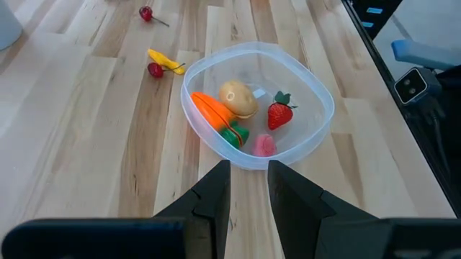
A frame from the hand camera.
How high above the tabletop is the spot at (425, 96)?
40 millimetres
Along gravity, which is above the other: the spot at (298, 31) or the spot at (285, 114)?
the spot at (285, 114)
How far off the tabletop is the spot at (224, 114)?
39 millimetres
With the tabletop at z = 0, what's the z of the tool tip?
158 millimetres
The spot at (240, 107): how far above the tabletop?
41 millimetres
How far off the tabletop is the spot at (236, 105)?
41 millimetres
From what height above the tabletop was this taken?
258 millimetres
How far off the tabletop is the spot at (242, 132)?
31 millimetres
